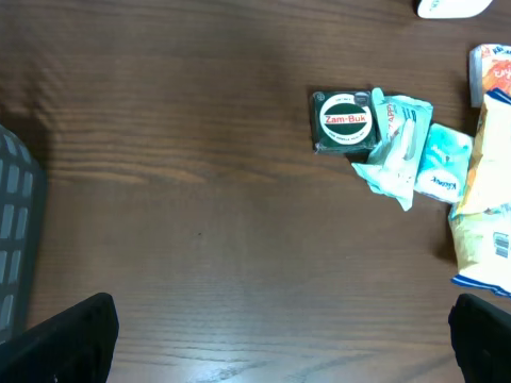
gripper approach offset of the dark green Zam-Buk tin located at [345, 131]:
0.281 metres
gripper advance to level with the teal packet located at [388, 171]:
0.250 metres
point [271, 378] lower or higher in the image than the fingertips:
lower
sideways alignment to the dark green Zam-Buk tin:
right 0.068 metres
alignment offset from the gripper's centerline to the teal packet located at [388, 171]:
right 0.108 metres; down 0.062 metres
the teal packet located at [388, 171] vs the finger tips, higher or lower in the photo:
higher
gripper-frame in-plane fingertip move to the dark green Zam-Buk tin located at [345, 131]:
right 0.068 metres; down 0.029 metres
